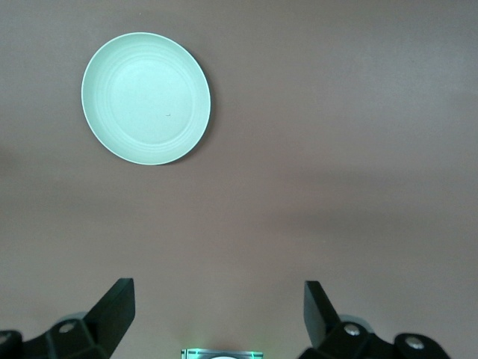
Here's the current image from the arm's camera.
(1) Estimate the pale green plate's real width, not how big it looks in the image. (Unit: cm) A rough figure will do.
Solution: roughly 23 centimetres
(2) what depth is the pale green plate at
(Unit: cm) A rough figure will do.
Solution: roughly 52 centimetres
